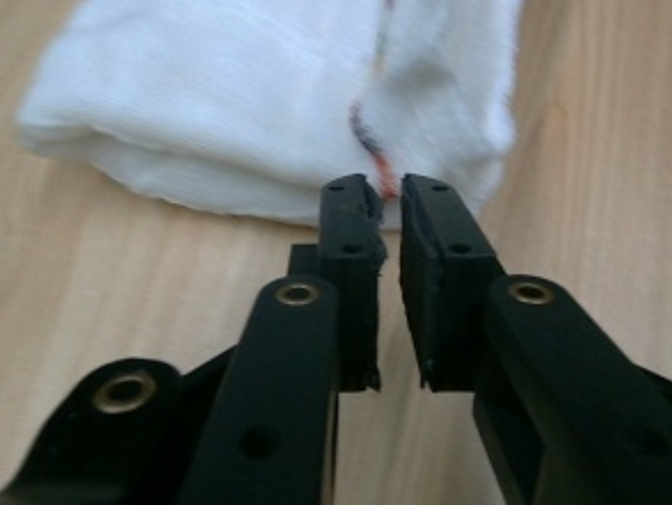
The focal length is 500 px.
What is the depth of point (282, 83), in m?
0.13
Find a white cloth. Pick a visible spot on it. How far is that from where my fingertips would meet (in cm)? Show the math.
Where the fingertips would meet: at (371, 209), depth ~ 10.8 cm
White cloth: at (220, 53), depth ~ 13.0 cm
Ahead = object depth - fingertip depth = 13.0 - 10.8 = 2.2 cm
Right of the fingertips ~ -3.9 cm
Down from the fingertips ~ -4.2 cm
Straight-line distance = sqrt(ahead**2 + right**2 + down**2) = sqrt(2.2**2 + (-3.9)**2 + (-4.2)**2) = 6.1 cm
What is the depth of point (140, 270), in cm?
14.0
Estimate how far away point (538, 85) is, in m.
0.15
